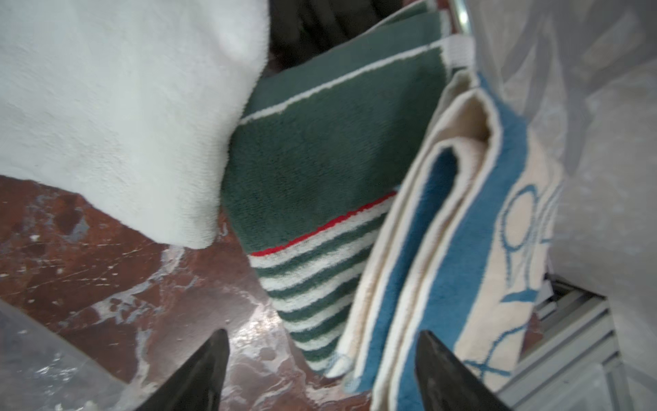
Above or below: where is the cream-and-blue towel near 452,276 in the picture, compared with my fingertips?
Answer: Above.
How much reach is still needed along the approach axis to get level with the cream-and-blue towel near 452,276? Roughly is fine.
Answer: 36 millimeters.
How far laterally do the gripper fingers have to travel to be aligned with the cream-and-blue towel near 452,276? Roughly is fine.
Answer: Right 71 millimeters.
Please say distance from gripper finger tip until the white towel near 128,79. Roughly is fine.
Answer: 140 millimeters.
